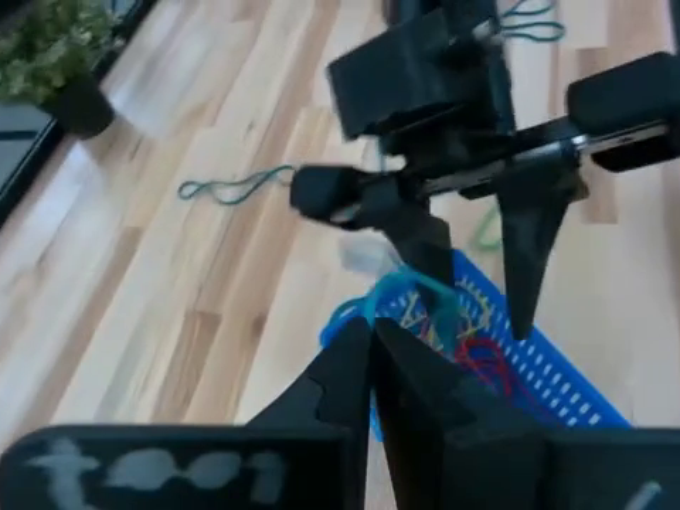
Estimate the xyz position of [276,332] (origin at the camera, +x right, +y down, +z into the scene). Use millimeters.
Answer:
(-53, 65, 383)

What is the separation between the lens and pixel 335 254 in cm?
40.8

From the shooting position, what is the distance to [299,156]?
48.5 cm

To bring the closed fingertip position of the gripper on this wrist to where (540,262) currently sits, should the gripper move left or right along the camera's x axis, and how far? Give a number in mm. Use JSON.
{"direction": "right", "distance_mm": 82}

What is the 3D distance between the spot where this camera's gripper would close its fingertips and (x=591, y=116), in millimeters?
133

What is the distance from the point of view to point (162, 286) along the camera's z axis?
441 mm

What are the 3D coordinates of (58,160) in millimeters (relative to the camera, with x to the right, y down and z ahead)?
(-375, -125, 602)

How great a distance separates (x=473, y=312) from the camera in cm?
32.4

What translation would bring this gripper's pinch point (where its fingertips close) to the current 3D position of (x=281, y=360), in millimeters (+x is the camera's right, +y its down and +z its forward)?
(-56, 65, 259)

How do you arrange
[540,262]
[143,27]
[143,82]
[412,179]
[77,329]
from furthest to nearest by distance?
[143,27], [143,82], [77,329], [412,179], [540,262]

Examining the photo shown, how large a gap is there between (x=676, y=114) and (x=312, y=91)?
16.78 inches

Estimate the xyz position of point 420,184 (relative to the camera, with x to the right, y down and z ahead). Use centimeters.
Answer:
(4.1, -3.6, 23.7)

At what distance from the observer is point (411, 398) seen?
7.3 centimetres

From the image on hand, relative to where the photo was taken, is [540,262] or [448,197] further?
[448,197]

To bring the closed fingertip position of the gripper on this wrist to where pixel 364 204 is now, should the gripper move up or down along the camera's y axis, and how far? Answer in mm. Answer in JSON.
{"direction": "up", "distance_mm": 46}

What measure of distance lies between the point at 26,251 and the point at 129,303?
7.39 inches

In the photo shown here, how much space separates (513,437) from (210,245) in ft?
1.425

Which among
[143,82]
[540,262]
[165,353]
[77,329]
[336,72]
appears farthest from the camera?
[143,82]

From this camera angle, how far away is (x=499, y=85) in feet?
0.701

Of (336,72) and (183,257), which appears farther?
(183,257)

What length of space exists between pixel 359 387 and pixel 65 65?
1.873 ft

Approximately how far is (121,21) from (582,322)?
0.797m

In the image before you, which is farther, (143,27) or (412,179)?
(143,27)

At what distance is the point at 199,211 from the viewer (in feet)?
1.581

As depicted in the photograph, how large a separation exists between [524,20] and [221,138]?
1.194ft

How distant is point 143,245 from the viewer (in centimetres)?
47.7

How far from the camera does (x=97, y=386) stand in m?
0.400
